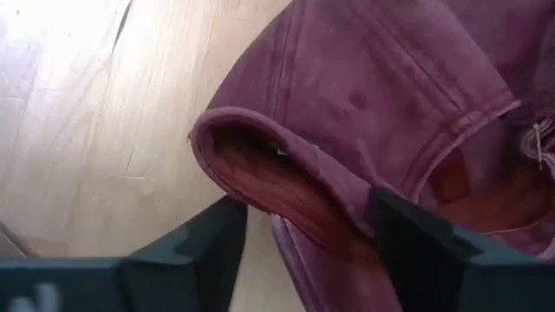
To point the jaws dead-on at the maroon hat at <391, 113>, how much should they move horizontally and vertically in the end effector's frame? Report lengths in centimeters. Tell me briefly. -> You'd move 3.8 cm to the right and 3.1 cm up.
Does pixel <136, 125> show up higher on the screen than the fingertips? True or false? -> True.
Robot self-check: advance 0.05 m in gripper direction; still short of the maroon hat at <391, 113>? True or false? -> False.
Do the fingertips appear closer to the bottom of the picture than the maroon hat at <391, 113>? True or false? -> True.
